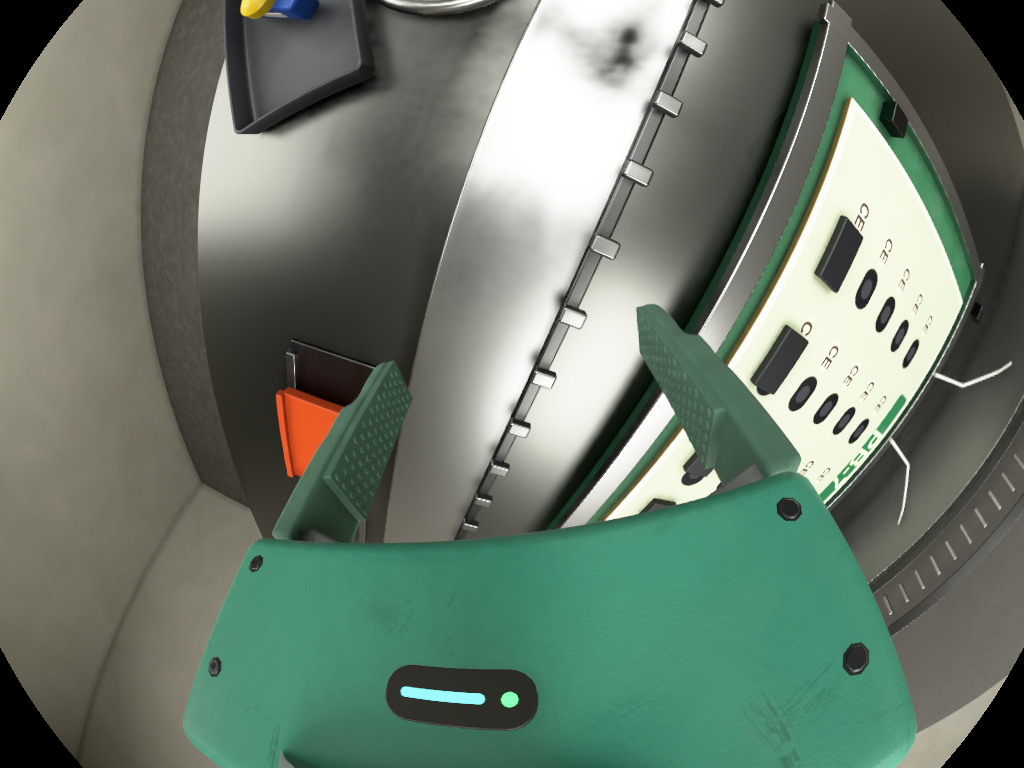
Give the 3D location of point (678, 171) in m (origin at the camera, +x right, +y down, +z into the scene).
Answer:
(0.121, -0.155, 0.199)

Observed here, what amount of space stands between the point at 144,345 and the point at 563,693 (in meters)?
2.183

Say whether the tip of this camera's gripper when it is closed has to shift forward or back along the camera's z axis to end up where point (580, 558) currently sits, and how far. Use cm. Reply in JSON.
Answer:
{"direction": "back", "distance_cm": 10.4}

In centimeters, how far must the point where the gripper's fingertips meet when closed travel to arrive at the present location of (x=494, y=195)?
10.0

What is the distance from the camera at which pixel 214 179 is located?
0.195 meters

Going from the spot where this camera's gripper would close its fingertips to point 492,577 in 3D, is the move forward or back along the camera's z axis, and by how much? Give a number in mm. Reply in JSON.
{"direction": "back", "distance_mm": 103}

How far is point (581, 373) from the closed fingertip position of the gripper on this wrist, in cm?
16.3

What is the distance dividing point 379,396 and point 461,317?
10.5 centimetres

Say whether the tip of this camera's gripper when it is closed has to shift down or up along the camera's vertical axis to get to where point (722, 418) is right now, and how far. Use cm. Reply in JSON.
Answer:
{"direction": "down", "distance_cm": 2.1}

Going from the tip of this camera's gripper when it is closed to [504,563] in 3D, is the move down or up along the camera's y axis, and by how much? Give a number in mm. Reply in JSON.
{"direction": "down", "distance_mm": 37}

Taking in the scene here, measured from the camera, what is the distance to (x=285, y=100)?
0.541ft

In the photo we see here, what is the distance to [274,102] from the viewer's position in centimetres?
16.4

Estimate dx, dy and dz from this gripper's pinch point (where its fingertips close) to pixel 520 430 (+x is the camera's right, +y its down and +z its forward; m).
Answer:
(0.004, 0.046, 0.103)

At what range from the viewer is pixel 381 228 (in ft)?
0.765

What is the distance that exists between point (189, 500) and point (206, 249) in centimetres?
263.4

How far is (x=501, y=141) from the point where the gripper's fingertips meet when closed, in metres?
0.123

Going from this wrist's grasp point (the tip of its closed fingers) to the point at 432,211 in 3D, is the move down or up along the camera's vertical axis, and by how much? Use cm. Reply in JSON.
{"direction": "up", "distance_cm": 11.3}

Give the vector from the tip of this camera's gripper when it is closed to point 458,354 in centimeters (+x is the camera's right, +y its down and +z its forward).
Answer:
(-3.8, -0.8, 8.9)

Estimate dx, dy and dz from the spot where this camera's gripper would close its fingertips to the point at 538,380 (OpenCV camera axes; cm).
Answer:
(1.5, 1.0, 7.9)

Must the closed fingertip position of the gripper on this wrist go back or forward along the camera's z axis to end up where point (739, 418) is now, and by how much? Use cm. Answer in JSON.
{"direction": "back", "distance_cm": 7.8}
